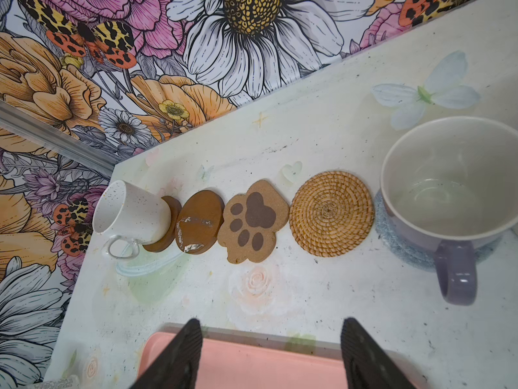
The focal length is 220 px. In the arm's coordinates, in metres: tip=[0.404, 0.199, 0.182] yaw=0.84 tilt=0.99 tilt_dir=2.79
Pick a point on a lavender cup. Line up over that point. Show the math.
Lavender cup: at (454, 201)
Going straight down, the gripper lands at: (349, 317)
Error right in the picture ~ 0.117 m
Error up in the picture ~ 0.098 m
Picture right, in the arm's axes = (cos(yaw), sin(yaw)) = (cos(0.84), sin(0.84)) = (0.667, 0.745)
Picture up, in the arm's axes = (-sin(yaw), cos(yaw)) = (-0.745, 0.667)
Move = error right * picture right + error up * picture up = 0.117 * (0.667, 0.745) + 0.098 * (-0.745, 0.667) = (0.005, 0.153) m
Goal = tip + move = (0.404, 0.199) + (0.005, 0.153) = (0.409, 0.352) m
Distance to move = sqrt(0.005**2 + 0.153**2) = 0.153 m
Lined up before the move (within 0.02 m)? 0.153 >= 0.02, so no
